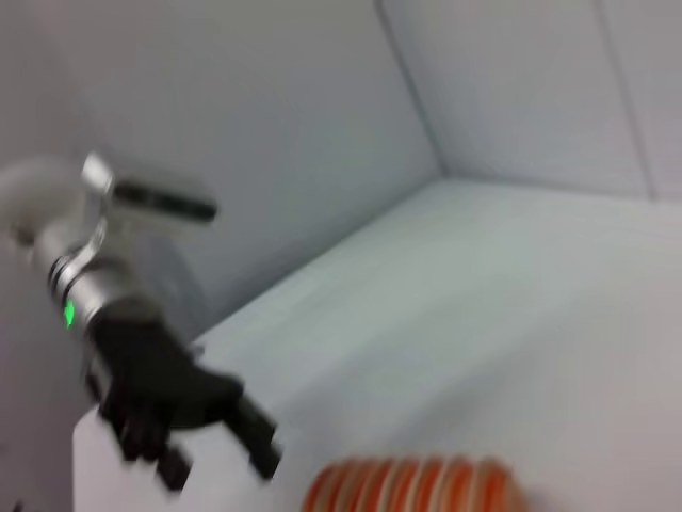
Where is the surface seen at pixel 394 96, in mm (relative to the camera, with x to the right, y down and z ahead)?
(72, -247, 990)

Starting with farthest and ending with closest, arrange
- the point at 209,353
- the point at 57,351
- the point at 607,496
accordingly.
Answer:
1. the point at 57,351
2. the point at 209,353
3. the point at 607,496

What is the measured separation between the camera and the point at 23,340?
116.8 centimetres

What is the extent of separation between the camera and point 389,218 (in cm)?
95.9

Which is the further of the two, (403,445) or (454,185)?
(454,185)

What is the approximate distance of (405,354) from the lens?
58.9 cm

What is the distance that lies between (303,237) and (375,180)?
0.476 feet

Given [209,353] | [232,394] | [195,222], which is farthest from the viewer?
[209,353]

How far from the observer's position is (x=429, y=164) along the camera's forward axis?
1023 millimetres

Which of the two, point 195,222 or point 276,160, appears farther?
point 276,160

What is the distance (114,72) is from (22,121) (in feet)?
0.514

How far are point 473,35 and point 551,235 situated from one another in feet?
0.868

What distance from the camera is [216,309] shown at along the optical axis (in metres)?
0.952

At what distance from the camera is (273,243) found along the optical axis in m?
0.956

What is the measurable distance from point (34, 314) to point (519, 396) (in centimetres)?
97.6

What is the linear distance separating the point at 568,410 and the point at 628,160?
12.08 inches

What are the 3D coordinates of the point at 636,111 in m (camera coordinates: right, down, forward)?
(0.261, -0.132, 0.589)

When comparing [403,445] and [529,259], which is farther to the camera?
[529,259]

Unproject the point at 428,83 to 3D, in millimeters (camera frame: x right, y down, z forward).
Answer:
(116, -248, 925)

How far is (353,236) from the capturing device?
963 mm

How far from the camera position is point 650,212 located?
60.4 centimetres

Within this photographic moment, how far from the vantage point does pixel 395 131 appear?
999mm

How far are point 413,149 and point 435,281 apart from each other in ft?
1.234
